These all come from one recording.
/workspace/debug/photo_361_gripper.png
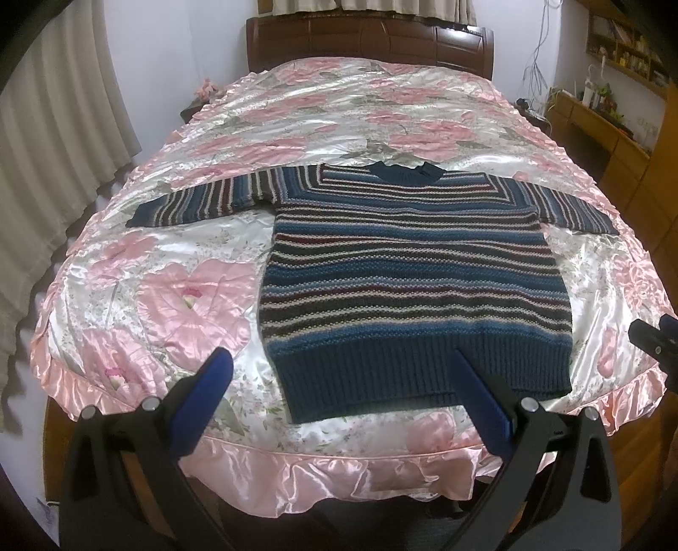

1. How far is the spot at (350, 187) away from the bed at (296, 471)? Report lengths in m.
0.519 metres.
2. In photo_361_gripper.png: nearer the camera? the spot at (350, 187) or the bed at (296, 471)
The bed at (296, 471).
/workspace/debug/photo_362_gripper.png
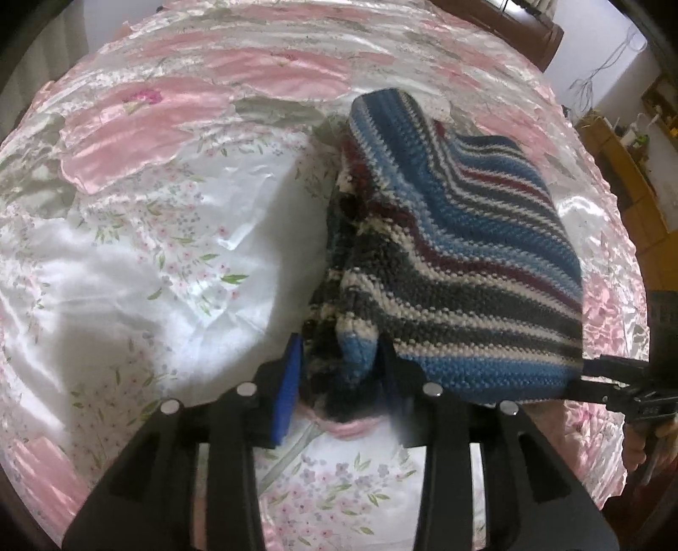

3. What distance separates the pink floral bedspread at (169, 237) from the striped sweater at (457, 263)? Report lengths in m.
0.178 metres.
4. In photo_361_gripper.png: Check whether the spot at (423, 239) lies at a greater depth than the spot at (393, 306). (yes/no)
Yes.
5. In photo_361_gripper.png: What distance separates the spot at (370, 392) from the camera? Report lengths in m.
0.276 metres.
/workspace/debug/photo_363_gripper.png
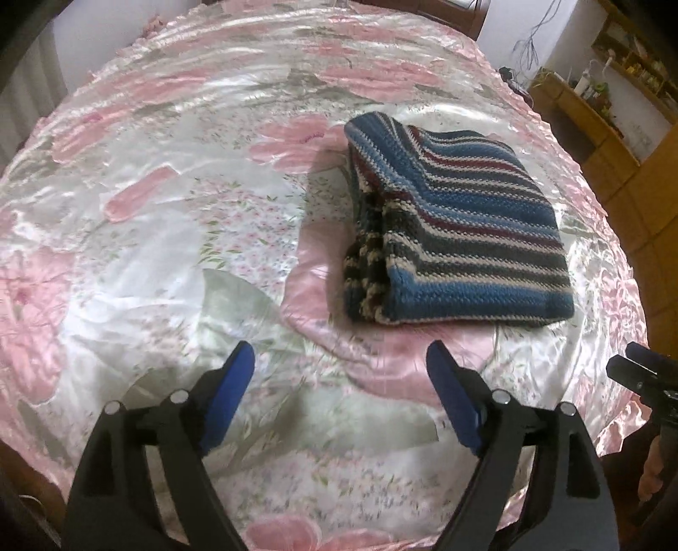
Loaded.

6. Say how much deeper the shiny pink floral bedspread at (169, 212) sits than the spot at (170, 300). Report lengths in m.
0.039 metres.
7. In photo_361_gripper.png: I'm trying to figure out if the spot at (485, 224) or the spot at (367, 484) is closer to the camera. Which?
The spot at (367, 484).
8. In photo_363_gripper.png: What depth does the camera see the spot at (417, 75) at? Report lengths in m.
0.539 metres.
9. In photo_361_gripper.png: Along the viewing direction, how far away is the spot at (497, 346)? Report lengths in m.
0.296 metres.
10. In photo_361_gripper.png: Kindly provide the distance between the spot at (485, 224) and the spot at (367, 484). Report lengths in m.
0.474 metres.
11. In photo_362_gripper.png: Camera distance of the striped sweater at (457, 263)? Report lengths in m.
0.143 metres.
